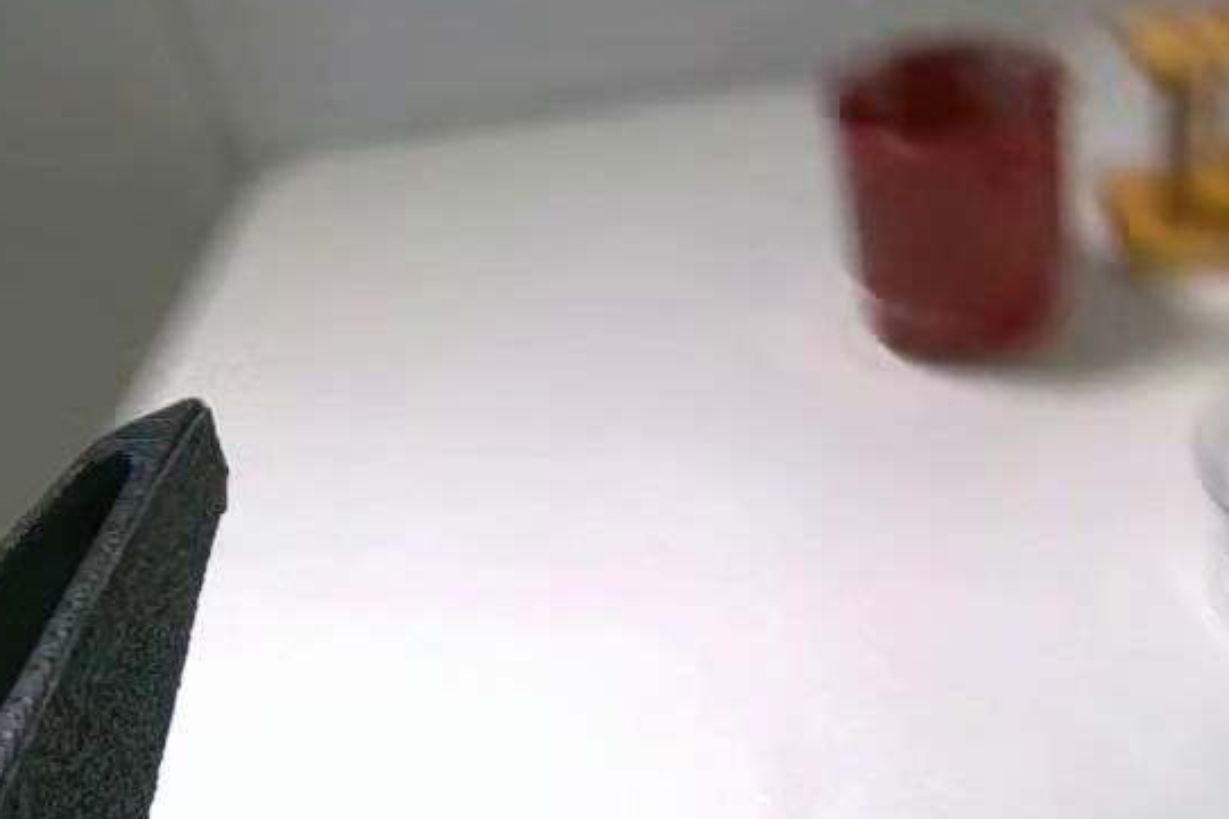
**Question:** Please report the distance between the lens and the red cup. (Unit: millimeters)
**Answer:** 462

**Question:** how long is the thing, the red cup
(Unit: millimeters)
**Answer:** 112

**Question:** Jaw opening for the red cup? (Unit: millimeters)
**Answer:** 68

